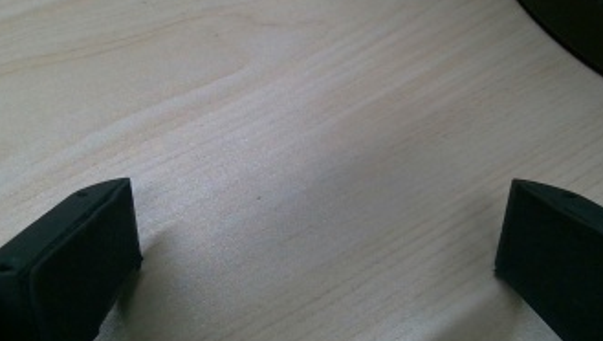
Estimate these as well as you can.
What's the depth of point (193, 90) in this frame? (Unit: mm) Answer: 126 mm.
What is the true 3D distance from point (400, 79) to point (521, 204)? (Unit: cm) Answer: 6.0 cm.
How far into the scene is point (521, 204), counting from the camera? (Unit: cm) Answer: 8.5 cm.
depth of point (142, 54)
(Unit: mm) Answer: 131 mm.
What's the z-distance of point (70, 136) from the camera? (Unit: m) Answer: 0.117 m.
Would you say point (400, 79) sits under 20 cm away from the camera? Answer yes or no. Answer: Yes.
